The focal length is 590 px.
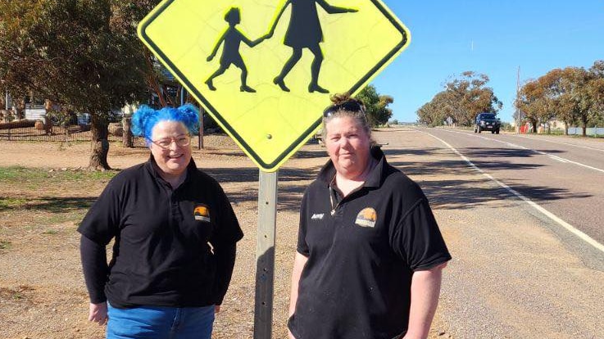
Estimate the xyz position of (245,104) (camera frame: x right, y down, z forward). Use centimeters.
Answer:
(-24, -28, 248)

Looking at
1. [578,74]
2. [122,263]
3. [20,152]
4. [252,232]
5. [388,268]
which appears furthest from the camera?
[578,74]

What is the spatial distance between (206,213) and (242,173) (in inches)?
621

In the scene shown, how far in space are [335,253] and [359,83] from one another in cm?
72

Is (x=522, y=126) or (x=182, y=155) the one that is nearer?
(x=182, y=155)

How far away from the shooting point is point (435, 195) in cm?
1331

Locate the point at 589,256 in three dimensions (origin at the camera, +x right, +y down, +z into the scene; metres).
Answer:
(3.71, 1.13, 7.57)

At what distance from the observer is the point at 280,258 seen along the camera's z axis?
7.35 metres

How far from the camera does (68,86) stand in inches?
491

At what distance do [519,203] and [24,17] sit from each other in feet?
33.8

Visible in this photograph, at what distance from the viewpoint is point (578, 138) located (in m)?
47.9

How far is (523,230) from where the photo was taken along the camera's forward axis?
30.3ft

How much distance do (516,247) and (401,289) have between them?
21.0ft

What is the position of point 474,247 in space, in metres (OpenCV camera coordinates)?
(2.37, 1.08, 8.06)

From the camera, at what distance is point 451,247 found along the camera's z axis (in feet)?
26.5

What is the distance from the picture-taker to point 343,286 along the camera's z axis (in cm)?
222

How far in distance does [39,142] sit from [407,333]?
1209 inches

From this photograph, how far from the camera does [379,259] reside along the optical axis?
7.11 feet

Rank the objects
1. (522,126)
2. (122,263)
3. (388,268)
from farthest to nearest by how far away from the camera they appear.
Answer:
(522,126) > (122,263) > (388,268)

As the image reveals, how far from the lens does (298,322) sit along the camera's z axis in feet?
7.94

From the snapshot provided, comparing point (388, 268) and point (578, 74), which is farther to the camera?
point (578, 74)

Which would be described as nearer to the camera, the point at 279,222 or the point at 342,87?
the point at 342,87

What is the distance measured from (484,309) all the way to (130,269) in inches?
151
